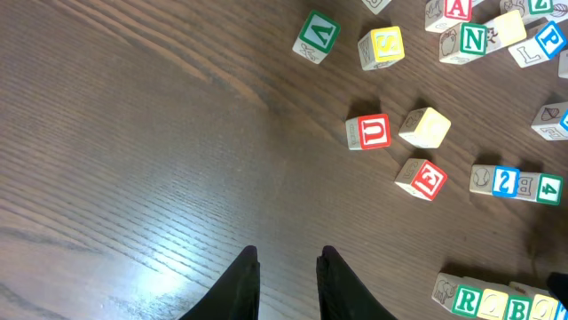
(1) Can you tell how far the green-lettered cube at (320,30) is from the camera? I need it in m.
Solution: Roughly 0.253m.
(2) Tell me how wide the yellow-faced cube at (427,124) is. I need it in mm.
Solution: About 38mm.
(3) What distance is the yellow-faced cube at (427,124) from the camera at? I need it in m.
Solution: The camera is 0.272m from the yellow-faced cube at (427,124).
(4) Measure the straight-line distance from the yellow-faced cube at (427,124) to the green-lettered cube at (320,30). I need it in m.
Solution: It's about 0.132m.
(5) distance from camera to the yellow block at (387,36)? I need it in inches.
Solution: Around 10.4in.
